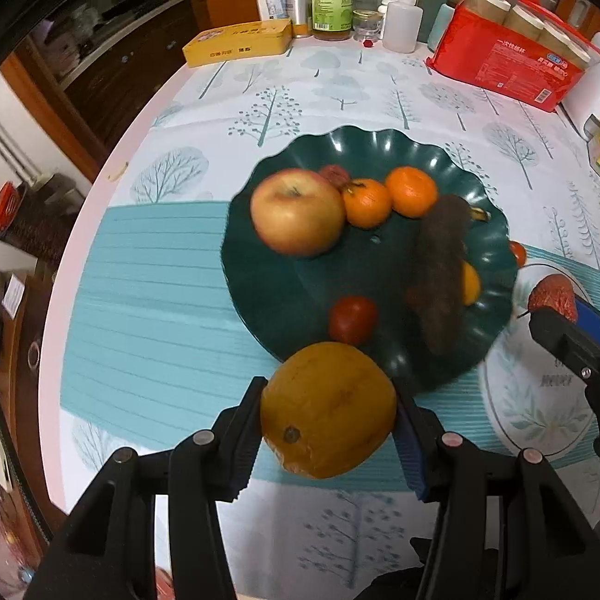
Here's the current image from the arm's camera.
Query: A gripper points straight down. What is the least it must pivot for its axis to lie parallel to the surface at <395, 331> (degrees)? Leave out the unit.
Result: 82
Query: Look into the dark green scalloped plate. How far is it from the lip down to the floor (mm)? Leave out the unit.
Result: 20
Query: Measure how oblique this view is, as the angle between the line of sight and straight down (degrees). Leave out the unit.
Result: 17
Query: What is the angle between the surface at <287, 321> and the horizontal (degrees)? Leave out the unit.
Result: 27
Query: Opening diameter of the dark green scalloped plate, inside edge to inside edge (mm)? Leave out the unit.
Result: 230
